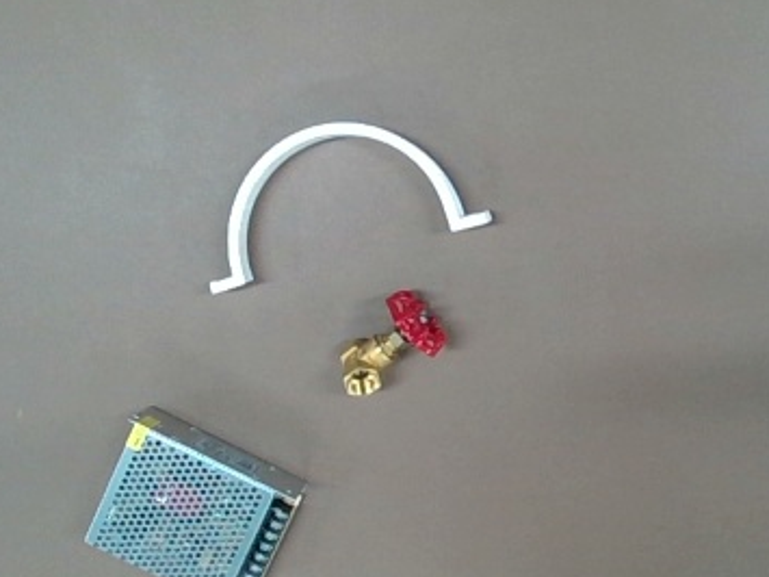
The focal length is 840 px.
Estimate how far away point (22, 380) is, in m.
0.619
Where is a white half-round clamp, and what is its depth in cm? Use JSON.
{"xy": [343, 131], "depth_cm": 57.1}
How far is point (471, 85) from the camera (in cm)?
57.8
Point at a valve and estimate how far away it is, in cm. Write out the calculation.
Location: (419, 328)
Edge pixels: (343, 367), (432, 313)
Apparent span = √((432 − 343)² + (367 − 313)²) = 104 px
Actual span ≈ 7.3 cm
Depth = focal length × actual span ÷ apparent span = 840 × 7.3 ÷ 104 = 59.0 cm
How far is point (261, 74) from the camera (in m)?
0.581
